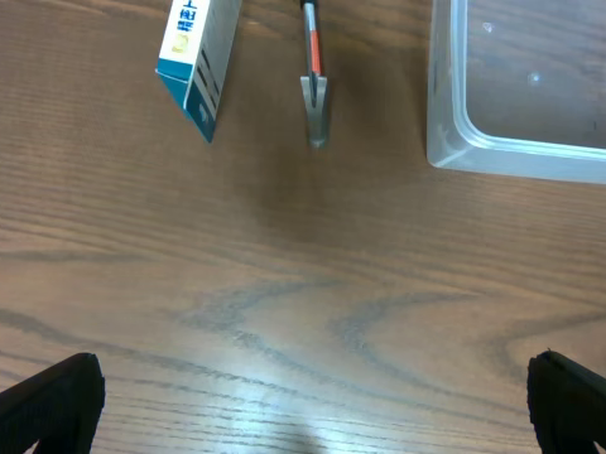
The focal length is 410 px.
On which side of the gripper's jaws does the container at [578, 83] appear in the photo, left or right?
A. left B. right
Answer: B.
which way should the gripper go, right or left, to line up with the blue-and-white box at [202, 19]?
A. right B. left
Answer: B.
After the gripper moves 20 inches in its pointing direction, are the fingertips beyond the point level with the container at [578, 83]?
A. No B. Yes
Answer: B.
